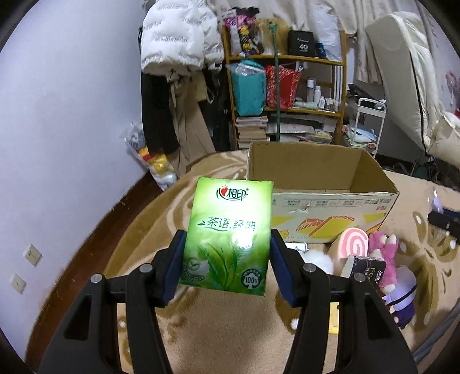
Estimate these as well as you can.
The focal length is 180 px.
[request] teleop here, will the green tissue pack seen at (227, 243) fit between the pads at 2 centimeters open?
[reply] no
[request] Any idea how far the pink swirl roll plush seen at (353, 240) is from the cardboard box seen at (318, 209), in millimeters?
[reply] They're about 80 millimeters apart.
